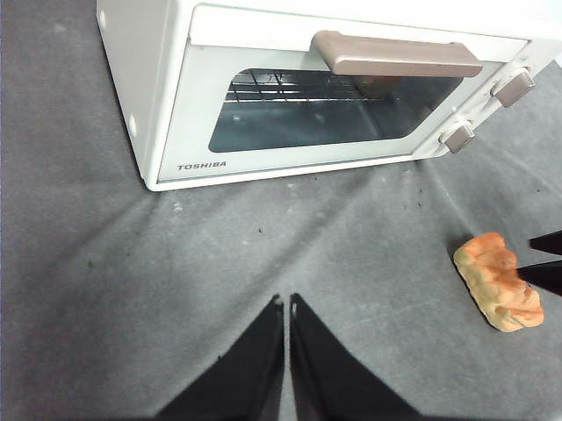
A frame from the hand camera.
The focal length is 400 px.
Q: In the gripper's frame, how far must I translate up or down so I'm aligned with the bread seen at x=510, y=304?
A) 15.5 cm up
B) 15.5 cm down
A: B
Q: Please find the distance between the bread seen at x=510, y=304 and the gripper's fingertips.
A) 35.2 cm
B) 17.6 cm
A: A
